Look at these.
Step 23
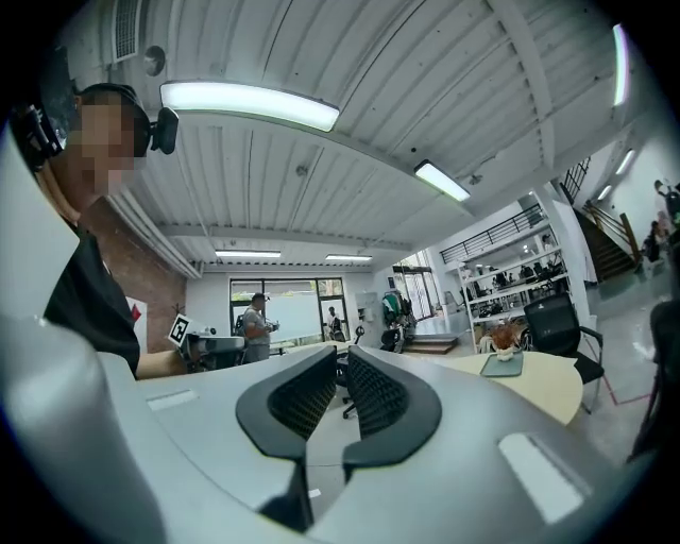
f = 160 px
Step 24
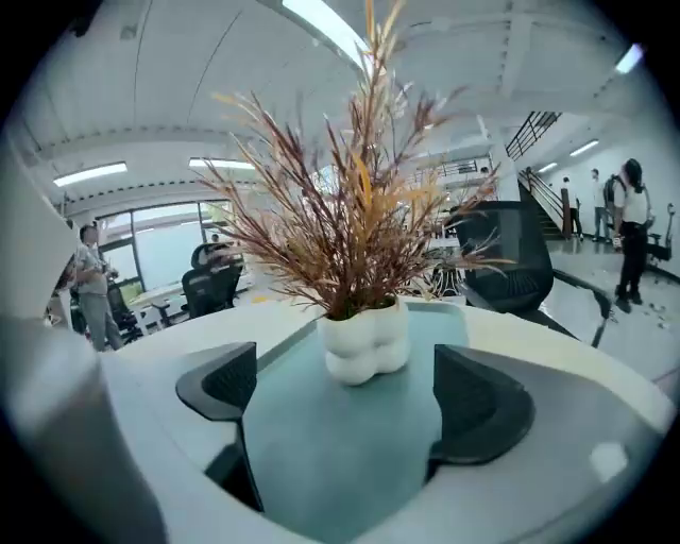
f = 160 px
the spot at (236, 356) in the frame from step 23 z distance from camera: 0.28 m
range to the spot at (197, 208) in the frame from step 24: 2.97 m
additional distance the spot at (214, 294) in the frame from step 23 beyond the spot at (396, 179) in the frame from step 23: 1.59 m
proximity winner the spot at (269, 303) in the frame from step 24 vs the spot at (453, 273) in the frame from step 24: the spot at (269, 303) in the frame from step 24
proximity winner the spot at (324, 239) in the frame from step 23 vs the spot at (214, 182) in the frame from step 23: the spot at (214, 182) in the frame from step 23
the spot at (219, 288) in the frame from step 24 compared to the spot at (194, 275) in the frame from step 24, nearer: the spot at (194, 275) in the frame from step 24
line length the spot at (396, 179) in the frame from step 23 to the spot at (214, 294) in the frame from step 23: 4.84 m
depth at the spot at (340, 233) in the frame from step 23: 3.27 m
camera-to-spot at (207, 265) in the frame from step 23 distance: 3.51 m
